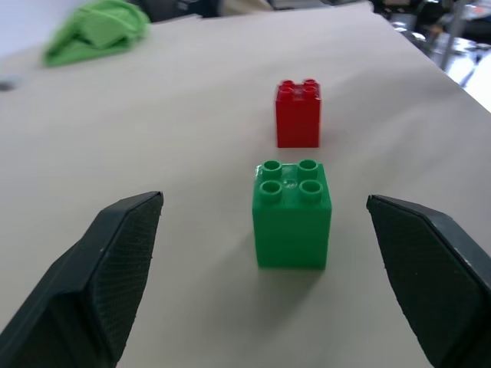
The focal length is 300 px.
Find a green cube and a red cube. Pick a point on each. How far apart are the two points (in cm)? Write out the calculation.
Green cube: at (291, 214), depth ≈ 12.4 cm
Red cube: at (298, 113), depth ≈ 21.7 cm
Gap across the image ≈ 6.6 cm
Depth gap = 21.7 - 12.4 = 9.3 cm
Straight-line distance = sqrt(gap across the image^2 + depth gap^2) = sqrt(6.6^2 + 9.3^2) = 11.4 cm
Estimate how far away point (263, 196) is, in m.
0.125
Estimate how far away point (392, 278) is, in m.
0.085
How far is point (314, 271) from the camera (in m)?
0.141
